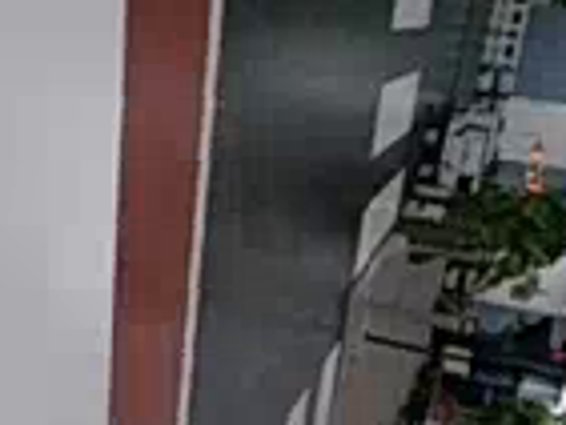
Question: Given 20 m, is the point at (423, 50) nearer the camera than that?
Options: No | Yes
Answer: Yes

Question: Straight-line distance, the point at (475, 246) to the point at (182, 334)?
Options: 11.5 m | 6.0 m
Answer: 6.0 m

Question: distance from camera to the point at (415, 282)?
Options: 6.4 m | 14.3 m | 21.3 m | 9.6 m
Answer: 9.6 m

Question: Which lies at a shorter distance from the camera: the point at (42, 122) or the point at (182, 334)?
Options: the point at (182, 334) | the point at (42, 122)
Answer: the point at (42, 122)

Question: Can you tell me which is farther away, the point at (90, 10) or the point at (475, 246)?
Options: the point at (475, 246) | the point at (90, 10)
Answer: the point at (475, 246)

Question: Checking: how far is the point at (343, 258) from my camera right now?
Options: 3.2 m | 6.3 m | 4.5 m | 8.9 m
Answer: 6.3 m

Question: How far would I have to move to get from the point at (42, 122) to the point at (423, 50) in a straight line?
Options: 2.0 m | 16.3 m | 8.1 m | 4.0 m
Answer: 8.1 m

